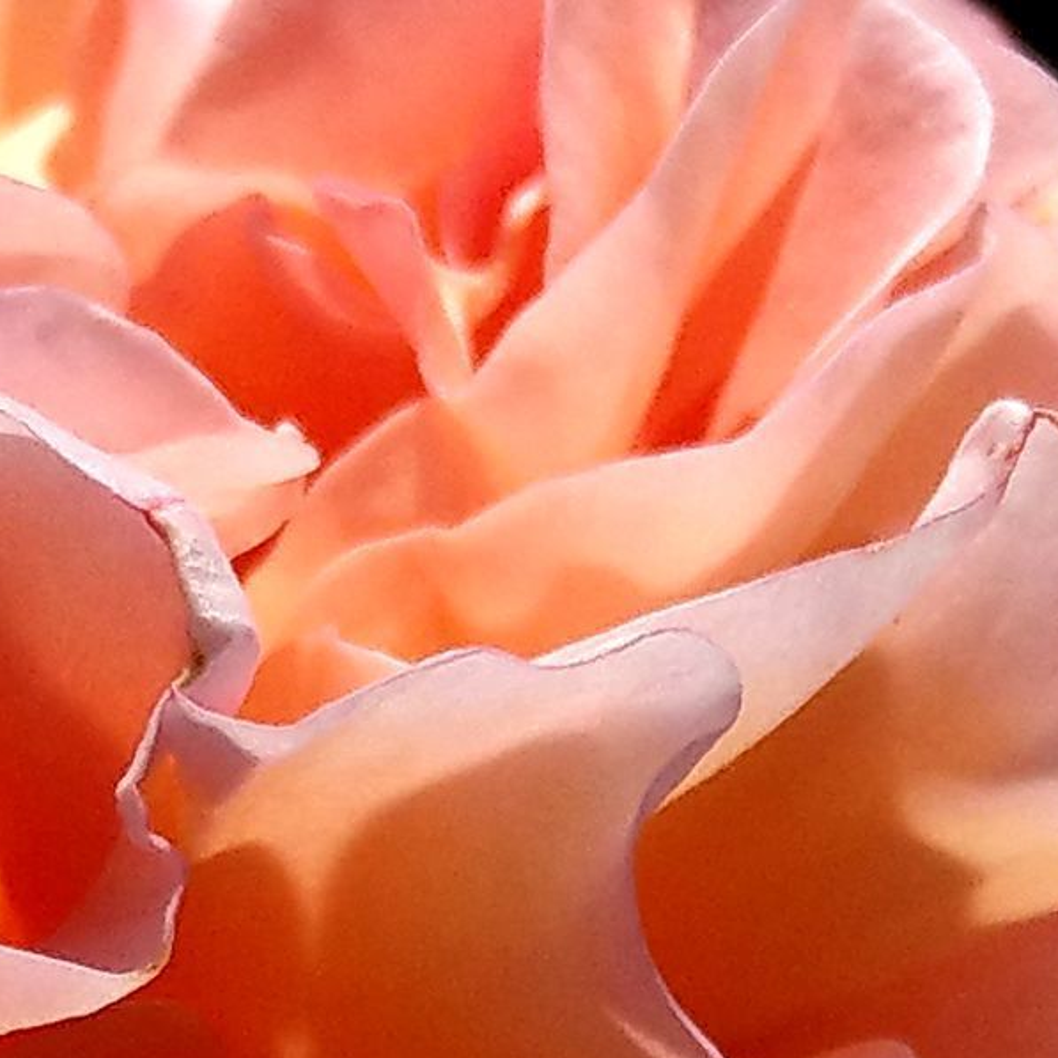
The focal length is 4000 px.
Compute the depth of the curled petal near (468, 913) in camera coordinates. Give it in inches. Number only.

5.2

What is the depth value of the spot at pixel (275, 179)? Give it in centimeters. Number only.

16.1

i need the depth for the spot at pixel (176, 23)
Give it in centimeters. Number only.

16.5

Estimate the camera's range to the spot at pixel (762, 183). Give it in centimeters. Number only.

15.1

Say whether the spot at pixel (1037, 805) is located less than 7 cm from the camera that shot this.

no

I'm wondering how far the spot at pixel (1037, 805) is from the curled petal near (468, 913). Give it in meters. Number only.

0.020

